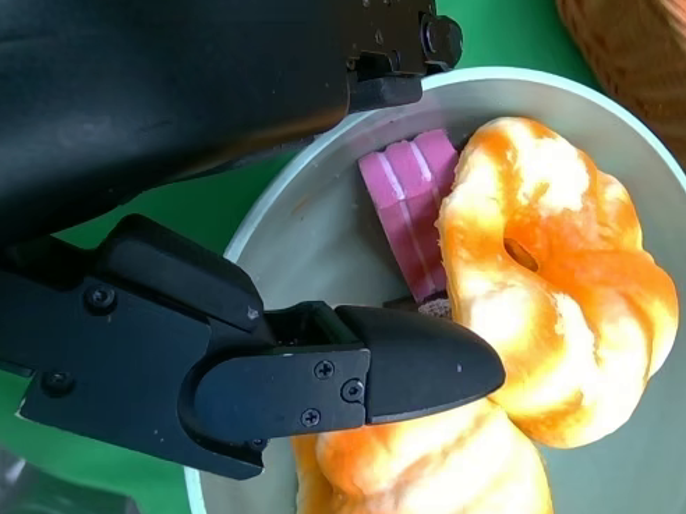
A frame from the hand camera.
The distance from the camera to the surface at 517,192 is seven inches.
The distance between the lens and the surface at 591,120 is eight inches.
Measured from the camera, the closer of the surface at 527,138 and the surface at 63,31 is the surface at 63,31.
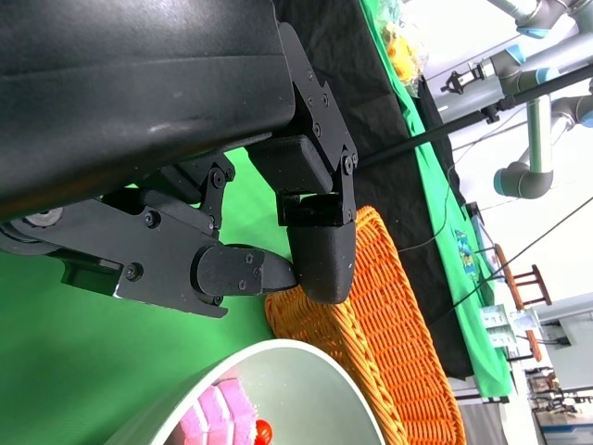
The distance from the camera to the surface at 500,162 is seventy-one inches.
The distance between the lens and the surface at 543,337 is fifty-two inches.
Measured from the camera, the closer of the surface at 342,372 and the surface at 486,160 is the surface at 342,372.
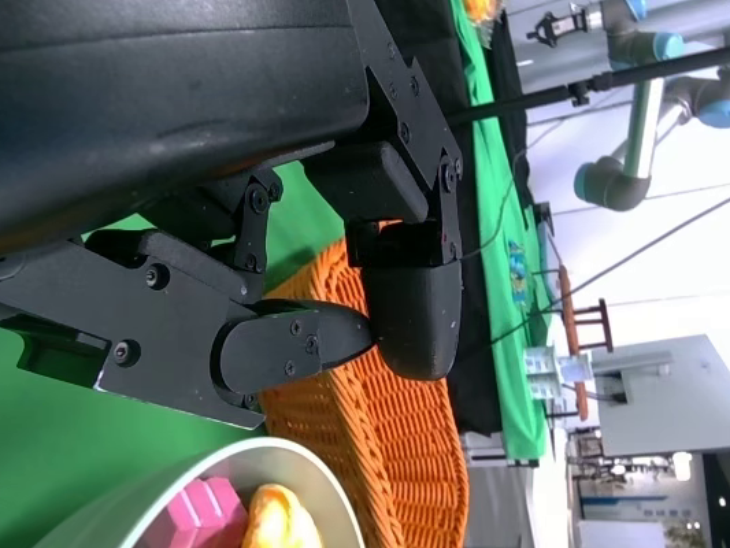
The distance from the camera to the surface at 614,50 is fifty-three inches.
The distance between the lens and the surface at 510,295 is thirty-nine inches.
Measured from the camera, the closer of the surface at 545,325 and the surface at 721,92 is the surface at 545,325.
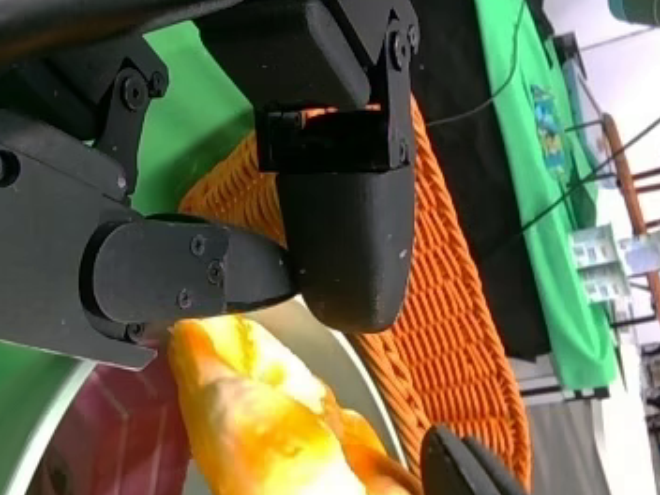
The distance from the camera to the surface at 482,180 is thirty-eight inches.
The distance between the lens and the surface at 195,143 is fifteen inches.
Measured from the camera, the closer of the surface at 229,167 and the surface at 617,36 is the surface at 229,167.
